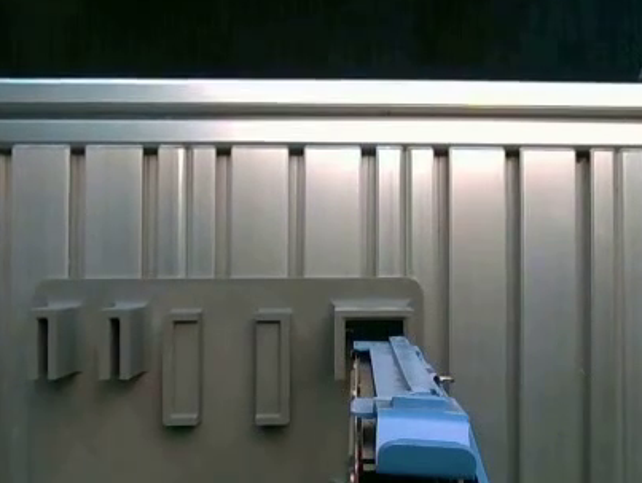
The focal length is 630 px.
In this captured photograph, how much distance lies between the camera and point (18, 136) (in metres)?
0.352

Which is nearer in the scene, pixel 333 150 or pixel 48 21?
pixel 333 150

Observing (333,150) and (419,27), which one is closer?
(333,150)

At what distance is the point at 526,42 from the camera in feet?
3.737

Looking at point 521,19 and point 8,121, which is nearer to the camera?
point 8,121

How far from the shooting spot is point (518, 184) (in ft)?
1.127

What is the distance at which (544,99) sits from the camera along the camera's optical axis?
13.41 inches

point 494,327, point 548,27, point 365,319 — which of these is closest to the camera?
point 365,319

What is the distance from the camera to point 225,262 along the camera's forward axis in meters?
0.347

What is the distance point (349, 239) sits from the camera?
0.344 meters

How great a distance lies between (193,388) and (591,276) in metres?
0.223

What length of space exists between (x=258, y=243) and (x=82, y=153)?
0.356 ft

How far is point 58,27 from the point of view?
1.183 metres

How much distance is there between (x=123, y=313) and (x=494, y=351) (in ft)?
0.641

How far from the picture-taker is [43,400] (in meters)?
0.342

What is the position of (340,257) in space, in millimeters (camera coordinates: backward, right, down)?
(-344, 11, 9)

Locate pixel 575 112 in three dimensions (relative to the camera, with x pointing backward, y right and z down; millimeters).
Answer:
(-341, 142, -72)

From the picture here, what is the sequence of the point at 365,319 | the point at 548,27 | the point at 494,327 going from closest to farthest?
the point at 365,319
the point at 494,327
the point at 548,27

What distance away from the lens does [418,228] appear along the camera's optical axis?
0.343 m

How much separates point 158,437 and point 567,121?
0.280m

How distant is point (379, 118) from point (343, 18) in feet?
2.894

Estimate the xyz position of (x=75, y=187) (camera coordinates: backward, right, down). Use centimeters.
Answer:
(-35.3, -13.3, -2.9)

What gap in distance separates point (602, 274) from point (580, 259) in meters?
0.015
